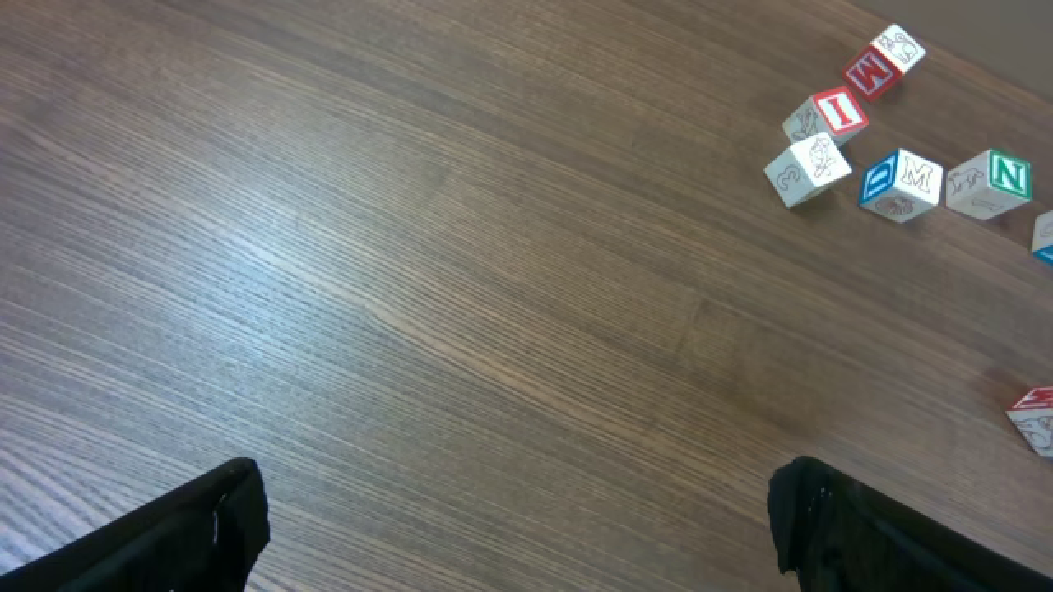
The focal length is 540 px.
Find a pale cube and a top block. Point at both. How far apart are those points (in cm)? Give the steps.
Pale cube: pixel (810, 166), depth ≈ 31.3 cm
Top block: pixel (894, 51), depth ≈ 35.0 cm
Difference in the image plane ≈ 11.5 cm
Depth difference = 35.0 - 31.3 = 3.7 cm
Distance = √(difference in the image plane² + depth difference²) = √(11.5² + 3.7²) = 12.1 cm
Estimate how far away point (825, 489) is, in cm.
8.4
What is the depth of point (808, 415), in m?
0.298
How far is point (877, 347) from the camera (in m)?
0.318
